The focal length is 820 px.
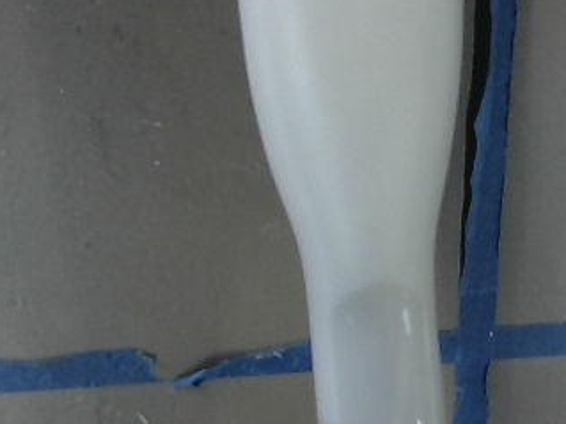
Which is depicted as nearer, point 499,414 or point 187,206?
point 187,206

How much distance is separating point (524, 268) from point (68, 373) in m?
0.118

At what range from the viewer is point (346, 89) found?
132mm

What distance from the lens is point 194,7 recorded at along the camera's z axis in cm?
18.2

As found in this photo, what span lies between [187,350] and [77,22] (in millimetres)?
84

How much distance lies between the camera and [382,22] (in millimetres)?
130

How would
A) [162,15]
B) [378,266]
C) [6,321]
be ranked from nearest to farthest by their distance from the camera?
[378,266]
[162,15]
[6,321]

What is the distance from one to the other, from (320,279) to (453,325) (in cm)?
8.4

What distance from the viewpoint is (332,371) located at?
14.1 centimetres

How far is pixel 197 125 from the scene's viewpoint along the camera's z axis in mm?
191

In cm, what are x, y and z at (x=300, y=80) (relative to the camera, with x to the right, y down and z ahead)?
(0.3, -2.1, 13.2)

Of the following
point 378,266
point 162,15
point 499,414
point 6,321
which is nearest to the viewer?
point 378,266

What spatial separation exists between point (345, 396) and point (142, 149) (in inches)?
3.21

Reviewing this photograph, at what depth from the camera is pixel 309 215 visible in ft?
0.458

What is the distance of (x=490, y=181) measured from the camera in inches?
7.93

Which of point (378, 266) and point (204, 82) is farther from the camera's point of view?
point (204, 82)

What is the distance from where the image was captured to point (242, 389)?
215 millimetres

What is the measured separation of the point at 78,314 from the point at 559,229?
122 mm

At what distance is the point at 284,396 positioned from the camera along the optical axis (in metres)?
0.217

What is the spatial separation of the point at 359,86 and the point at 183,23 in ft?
0.216

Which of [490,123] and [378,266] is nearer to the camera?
[378,266]

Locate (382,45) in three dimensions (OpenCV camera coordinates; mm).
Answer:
(16, -27, 130)

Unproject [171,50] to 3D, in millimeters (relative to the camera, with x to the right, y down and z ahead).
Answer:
(-25, -36, 185)
